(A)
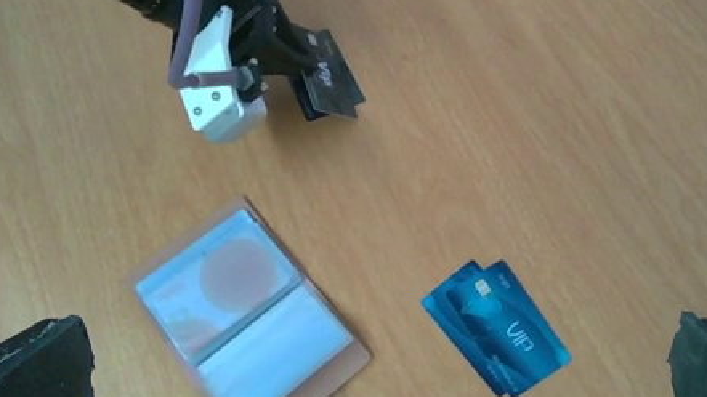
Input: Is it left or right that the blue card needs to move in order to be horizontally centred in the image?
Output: left
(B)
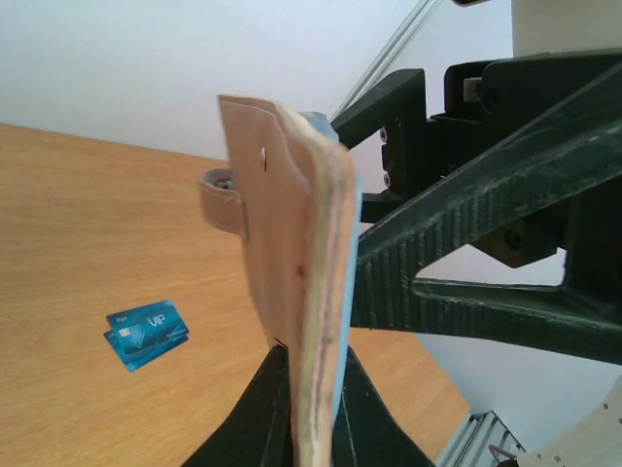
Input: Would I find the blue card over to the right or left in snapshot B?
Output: left
